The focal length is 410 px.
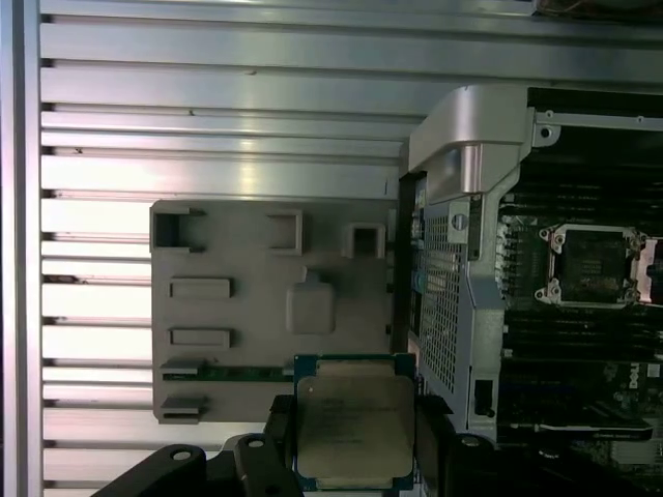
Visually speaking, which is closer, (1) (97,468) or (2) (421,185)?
(2) (421,185)

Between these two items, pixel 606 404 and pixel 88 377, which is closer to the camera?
pixel 606 404

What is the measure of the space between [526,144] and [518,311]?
20.2 cm

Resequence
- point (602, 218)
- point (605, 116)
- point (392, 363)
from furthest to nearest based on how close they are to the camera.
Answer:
point (602, 218), point (605, 116), point (392, 363)

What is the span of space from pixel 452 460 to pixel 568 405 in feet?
0.99

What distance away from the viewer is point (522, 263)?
0.37 metres

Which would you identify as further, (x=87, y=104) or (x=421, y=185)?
(x=87, y=104)

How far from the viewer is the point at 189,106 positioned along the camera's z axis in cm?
37.7

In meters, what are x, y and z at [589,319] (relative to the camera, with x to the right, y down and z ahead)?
(0.240, 0.060, 0.375)

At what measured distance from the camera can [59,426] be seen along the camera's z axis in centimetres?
39.0

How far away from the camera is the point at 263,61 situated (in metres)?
0.38

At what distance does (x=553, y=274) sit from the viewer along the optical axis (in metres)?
0.37

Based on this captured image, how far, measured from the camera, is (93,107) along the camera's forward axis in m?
0.38

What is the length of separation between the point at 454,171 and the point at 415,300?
137 mm

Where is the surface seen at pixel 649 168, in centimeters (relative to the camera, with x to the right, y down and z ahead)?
(28.9, -7.8, 36.7)

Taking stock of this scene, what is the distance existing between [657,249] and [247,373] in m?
0.39

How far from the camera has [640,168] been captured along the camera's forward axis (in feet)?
1.20

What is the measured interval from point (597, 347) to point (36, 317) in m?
0.53

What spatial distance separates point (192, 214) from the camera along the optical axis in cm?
36.4

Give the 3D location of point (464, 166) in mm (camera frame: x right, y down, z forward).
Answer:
(75, -49, 228)

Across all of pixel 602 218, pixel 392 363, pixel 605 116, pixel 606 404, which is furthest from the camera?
pixel 602 218

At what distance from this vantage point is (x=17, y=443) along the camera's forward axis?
0.39 meters

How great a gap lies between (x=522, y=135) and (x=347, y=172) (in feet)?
0.62
